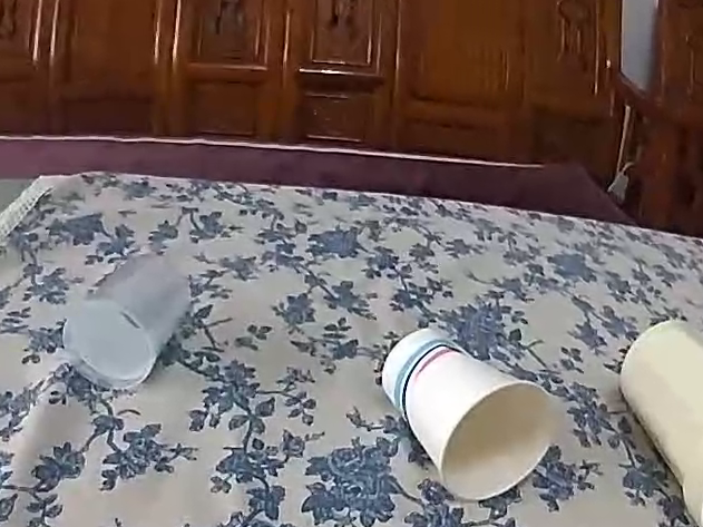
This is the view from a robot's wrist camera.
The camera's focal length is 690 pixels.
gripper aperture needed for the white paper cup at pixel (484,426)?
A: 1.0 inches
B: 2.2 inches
B
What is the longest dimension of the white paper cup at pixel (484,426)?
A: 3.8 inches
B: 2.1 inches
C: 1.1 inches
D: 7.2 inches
A
